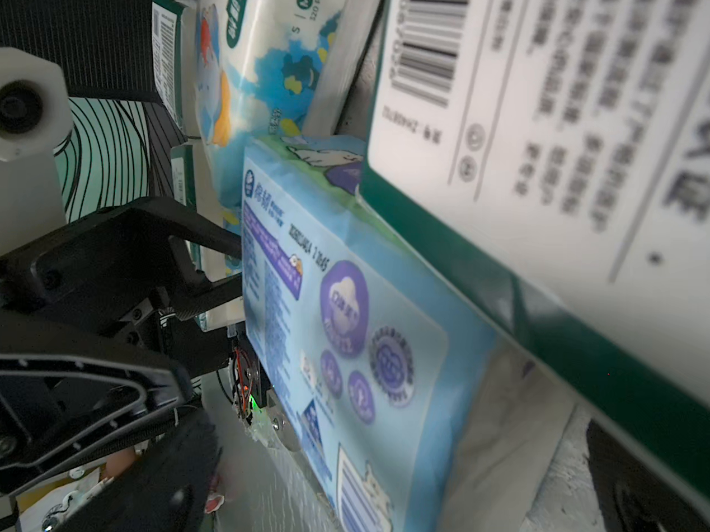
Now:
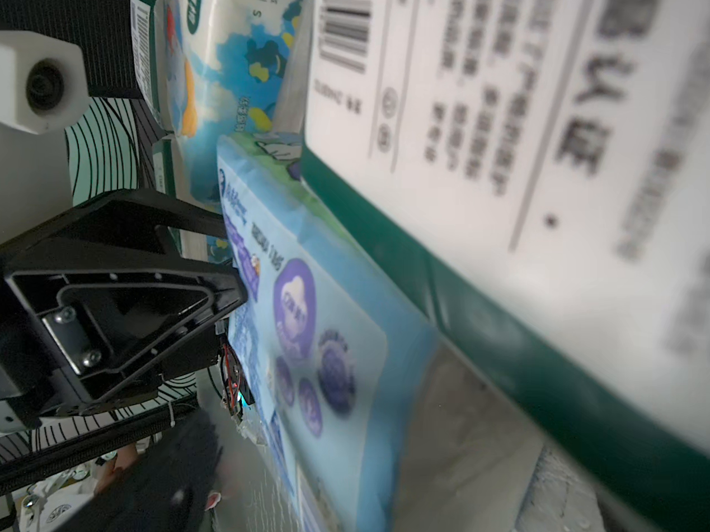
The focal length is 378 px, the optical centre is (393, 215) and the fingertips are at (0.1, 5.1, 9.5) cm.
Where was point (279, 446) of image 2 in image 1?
[315, 434]
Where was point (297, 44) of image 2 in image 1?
[330, 58]
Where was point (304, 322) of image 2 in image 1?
[356, 319]
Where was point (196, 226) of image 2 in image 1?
[213, 244]
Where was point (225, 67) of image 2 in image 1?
[262, 80]
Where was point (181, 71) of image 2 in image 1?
[216, 82]
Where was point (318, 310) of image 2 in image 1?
[371, 310]
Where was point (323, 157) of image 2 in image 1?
[391, 180]
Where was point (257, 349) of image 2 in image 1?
[287, 347]
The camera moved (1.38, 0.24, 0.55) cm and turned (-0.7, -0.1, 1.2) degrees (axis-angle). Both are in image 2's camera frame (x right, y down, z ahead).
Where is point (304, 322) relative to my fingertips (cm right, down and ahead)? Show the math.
Match in image 1: (356, 319)
Lens distortion: small
With the camera's turn undone = (356, 319) rotated by (0.7, 0.1, -1.2) degrees = (359, 315)
Disparity in x = 359 − 304 = 55 px
Pixels from centre = 359 − 393 = -34 px
Depth = (focal length × move right − pixels from centre × move ahead) / disparity = (378 × 1.38 − (-34) × 0.55) / 55 = (521.64 − (-18.7)) / 55 = 540.34 / 55 = 9.8 cm
Right of the camera ≈ -2.3 cm
Down from the camera ≈ 2.6 cm
From the fingertips = (right, down, depth) − fingertips = (-2.3, 2.6, 9.8) − (0.1, 5.1, 9.5) = (-2.4, -2.5, 0.3) cm
If I closed now, would that point be between the fingertips? no
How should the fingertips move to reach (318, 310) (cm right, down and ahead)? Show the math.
Match in image 1: (371, 310)
Lens distortion: small
With the camera's turn undone = (371, 310) rotated by (0.7, 0.1, -1.2) degrees = (374, 306)
Disparity in x = 374 − 318 = 56 px
Pixels from centre = 374 − 393 = -19 px
Depth = (focal length × move right − pixels from centre × move ahead) / disparity = (378 × 1.38 − (-19) × 0.55) / 56 = (521.64 − (-10.45)) / 56 = 532.09 / 56 = 9.5 cm
Right of the camera ≈ -1.9 cm
Down from the camera ≈ 2.2 cm
From the fingertips = (right, down, depth) − fingertips = (-1.9, 2.2, 9.5) − (0.1, 5.1, 9.5) = (-2.0, -2.9, 0.0) cm
If I closed now, would that point be between the fingertips? no
